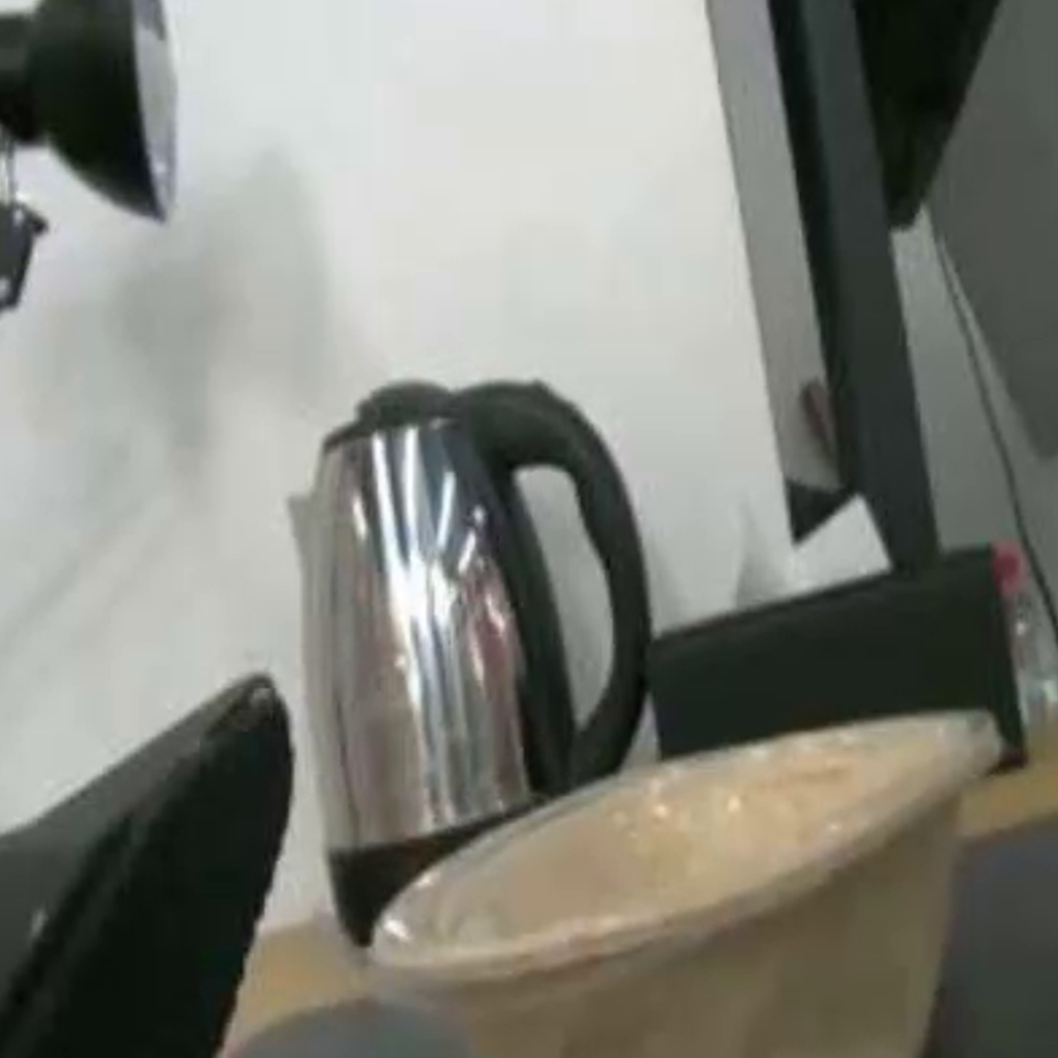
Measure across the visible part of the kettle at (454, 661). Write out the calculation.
Physical size ≈ 19.5 cm
Endpoints: (308, 668), (643, 654)
Apparent size = √((643 − 308)² + (668 − 654)²) = 335 px
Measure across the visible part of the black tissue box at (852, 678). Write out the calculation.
Physical size ≈ 20.8 cm
Endpoints: (653, 710), (1010, 654)
Apparent size = √((1010 − 653)² + (710 − 654)²) = 361 px
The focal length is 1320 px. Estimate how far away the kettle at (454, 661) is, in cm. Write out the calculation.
Depth = focal length × physical size ÷ apparent size = 1320 × 19.5 ÷ 335 = 76.8 cm
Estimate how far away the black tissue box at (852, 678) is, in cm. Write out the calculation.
Depth = focal length × physical size ÷ apparent size = 1320 × 20.8 ÷ 361 = 76.1 cm
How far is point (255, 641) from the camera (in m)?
0.896
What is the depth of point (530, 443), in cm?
79.5
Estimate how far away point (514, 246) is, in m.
0.887
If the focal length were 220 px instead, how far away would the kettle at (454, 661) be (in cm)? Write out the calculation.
Depth = focal length × physical size ÷ apparent size = 220 × 19.5 ÷ 335 = 12.8 cm
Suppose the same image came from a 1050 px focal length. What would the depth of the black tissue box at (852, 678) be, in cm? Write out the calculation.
Depth = focal length × physical size ÷ apparent size = 1050 × 20.8 ÷ 361 = 60.5 cm
